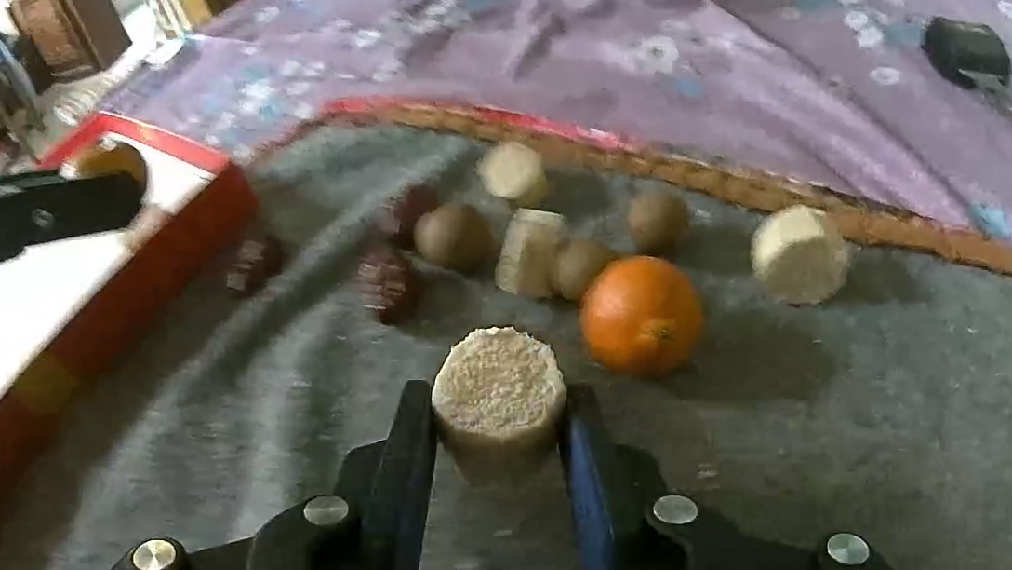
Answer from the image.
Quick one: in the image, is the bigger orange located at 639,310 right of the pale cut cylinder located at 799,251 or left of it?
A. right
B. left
B
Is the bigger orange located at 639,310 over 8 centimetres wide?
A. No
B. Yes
A
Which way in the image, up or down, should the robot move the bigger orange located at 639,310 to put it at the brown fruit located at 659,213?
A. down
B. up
B
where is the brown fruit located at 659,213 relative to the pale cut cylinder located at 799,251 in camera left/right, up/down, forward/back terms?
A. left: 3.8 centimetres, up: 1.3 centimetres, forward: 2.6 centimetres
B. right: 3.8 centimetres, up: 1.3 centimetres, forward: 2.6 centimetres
A
